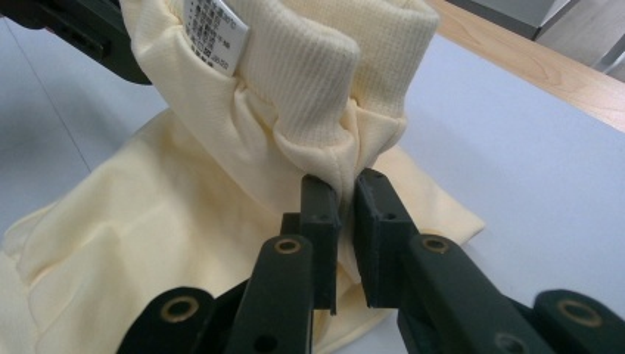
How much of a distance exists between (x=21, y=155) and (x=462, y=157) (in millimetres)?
294

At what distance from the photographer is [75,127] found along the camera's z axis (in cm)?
22.6

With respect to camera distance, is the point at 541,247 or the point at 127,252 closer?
the point at 127,252

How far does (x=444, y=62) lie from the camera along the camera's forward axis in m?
0.274

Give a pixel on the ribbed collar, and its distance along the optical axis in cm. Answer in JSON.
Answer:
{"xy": [325, 67], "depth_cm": 7.7}

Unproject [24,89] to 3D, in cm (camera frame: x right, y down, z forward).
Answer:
(-22.4, -6.8, 24.8)

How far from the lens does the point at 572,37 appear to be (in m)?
1.367

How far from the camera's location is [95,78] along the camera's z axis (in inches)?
10.10

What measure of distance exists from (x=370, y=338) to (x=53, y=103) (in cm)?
27.3

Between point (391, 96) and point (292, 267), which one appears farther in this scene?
point (391, 96)

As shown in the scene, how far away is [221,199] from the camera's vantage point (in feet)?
0.584

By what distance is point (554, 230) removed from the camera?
7.26 inches

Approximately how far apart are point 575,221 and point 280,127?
0.642 ft

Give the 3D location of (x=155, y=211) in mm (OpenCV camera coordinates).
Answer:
(-80, 18, 162)

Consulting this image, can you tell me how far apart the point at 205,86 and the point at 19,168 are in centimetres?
19.6

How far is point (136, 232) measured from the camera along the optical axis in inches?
5.96

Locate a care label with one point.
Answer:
(215, 34)

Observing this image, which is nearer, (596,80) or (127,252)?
(127,252)

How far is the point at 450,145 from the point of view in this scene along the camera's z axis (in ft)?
0.726
